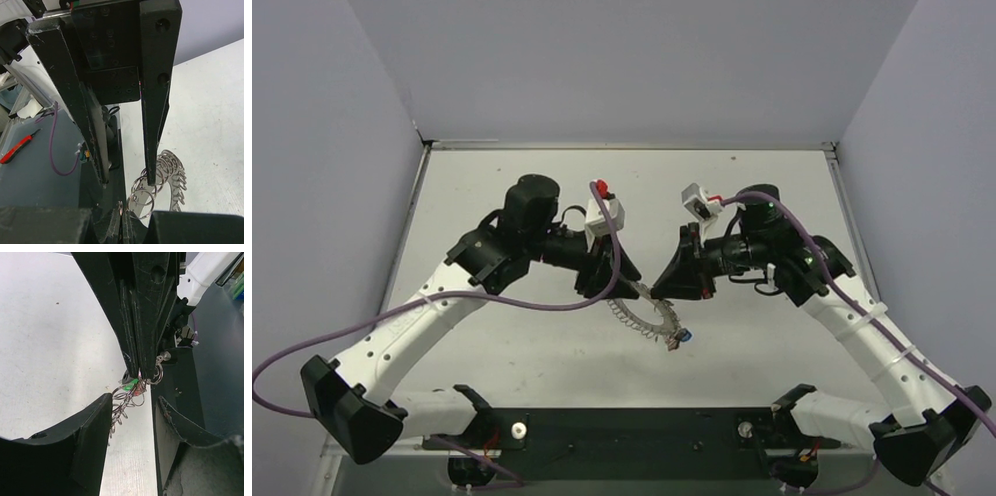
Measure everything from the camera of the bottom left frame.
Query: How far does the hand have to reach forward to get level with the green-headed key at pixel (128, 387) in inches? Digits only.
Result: 0.7
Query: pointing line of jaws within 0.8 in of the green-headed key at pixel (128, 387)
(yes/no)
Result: yes
